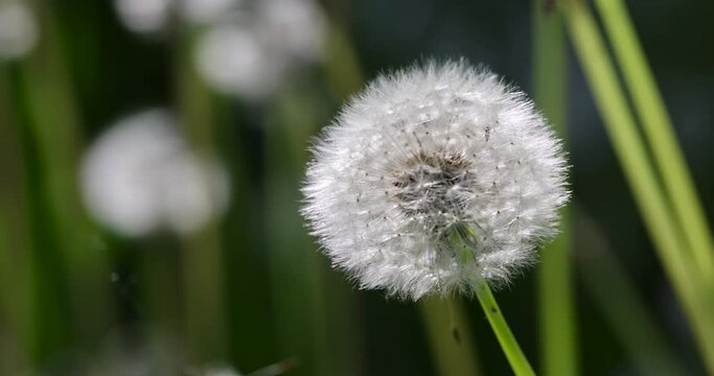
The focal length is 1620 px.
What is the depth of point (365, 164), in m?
0.271
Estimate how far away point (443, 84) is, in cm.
28.0
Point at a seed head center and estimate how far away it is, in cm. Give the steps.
Pixel: (434, 189)
Opposite edges: (417, 221), (452, 154)
Span in the image = √((452 - 417)² + (221 - 154)²) = 76 px
Physical span ≈ 1.2 cm
Depth = focal length · physical span / span in the image = 1620 · 1.2 / 76 = 25.6 cm
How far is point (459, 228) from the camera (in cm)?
26.3
